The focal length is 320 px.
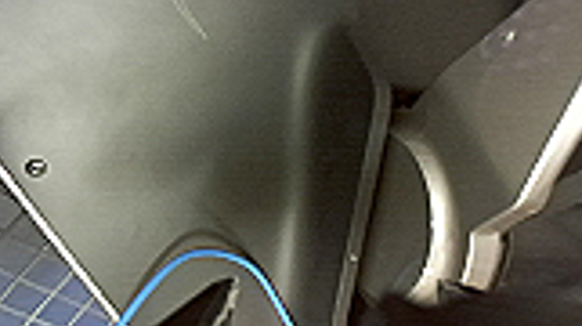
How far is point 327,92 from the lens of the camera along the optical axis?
194 millimetres

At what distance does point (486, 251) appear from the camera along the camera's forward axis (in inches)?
5.80

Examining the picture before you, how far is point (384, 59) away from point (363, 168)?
0.112m

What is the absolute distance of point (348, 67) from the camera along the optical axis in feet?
0.609

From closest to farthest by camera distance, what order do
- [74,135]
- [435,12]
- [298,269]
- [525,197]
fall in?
[525,197]
[74,135]
[298,269]
[435,12]

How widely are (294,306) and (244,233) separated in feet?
0.203

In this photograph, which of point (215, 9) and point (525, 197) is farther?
point (215, 9)

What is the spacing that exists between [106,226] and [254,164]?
9.0cm

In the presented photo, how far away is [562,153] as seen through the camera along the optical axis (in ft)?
0.412

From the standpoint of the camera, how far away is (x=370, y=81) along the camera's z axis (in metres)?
0.176

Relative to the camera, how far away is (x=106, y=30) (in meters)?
0.164

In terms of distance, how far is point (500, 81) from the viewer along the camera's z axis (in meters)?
0.140

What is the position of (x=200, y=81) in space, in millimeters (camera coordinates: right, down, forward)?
(-51, -46, 183)

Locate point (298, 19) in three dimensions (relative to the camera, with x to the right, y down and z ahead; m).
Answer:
(0.004, -0.086, 0.196)

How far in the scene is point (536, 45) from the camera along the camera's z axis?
0.130m

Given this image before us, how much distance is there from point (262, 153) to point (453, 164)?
4.12 inches

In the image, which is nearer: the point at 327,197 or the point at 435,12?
the point at 327,197
